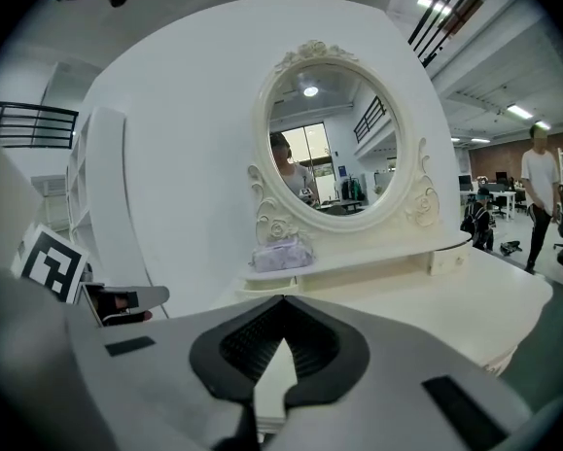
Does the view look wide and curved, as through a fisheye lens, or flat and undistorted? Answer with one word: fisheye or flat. Fisheye
Quick one: depth of the pack located at x=282, y=257 in centimeters? Answer in JSON. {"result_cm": 38.3}
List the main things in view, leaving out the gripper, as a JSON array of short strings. ["oval mirror", "white dressing table", "purple packet", "white shelves", "person in a white shirt", "black railing", "ceiling lights"]
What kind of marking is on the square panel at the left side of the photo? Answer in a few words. A black and white square marker pattern
At what distance from the camera does point x=295, y=119 appear in centimeters? Answer in JSON. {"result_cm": 483.8}
